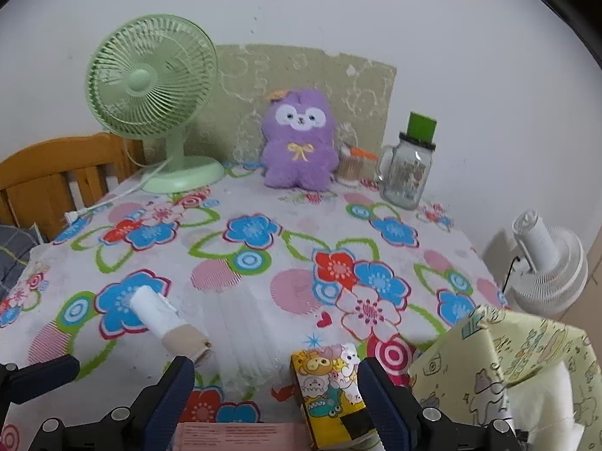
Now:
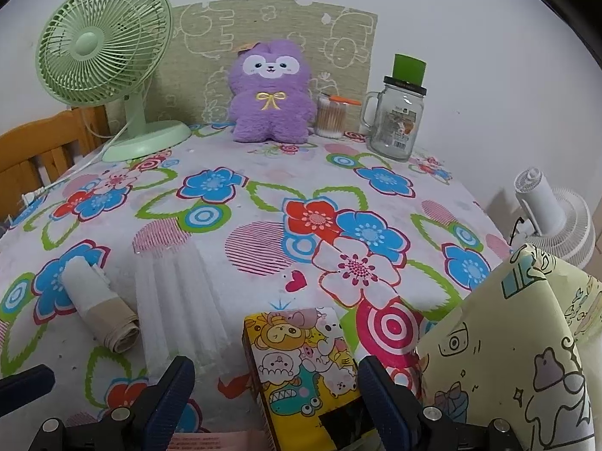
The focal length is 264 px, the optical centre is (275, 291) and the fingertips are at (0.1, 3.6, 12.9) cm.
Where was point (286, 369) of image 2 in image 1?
[319, 388]
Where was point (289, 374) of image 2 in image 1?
[321, 391]
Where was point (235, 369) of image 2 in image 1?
[284, 382]
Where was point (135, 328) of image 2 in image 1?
[208, 349]
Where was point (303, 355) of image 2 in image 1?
[330, 377]
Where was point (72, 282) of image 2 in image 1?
[144, 307]
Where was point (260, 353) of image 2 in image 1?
[302, 378]
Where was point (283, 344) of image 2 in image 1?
[317, 371]
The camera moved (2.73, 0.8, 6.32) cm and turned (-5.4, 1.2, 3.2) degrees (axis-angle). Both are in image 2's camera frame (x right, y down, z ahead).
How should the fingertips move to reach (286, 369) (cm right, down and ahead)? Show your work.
Match in image 1: (319, 388)
Lens distortion: too large to triangulate
Depth by eye ≈ 11.3 cm
Right of the camera = (x - centre x) × depth / focal length = (286 - 275) × 11.3 / 264 = 0.5 cm
Down from the camera = (y - centre y) × depth / focal length = (369 - 291) × 11.3 / 264 = 3.3 cm
Offset = (right, down, depth) - fingertips = (0.5, 3.3, 11.3) - (0.1, 3.6, 12.9) = (0.4, -0.3, -1.6) cm
Would the fingertips close on that exact spot? yes
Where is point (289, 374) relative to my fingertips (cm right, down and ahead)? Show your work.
Match in image 1: (321, 391)
Lens distortion: too large to triangulate
Depth by eye ≈ 11.2 cm
Right of the camera = (x - centre x) × depth / focal length = (289 - 275) × 11.2 / 264 = 0.6 cm
Down from the camera = (y - centre y) × depth / focal length = (374 - 291) × 11.2 / 264 = 3.5 cm
Offset = (right, down, depth) - fingertips = (0.6, 3.5, 11.2) - (0.1, 3.6, 12.9) = (0.5, -0.1, -1.7) cm
Would the fingertips close on that exact spot? yes
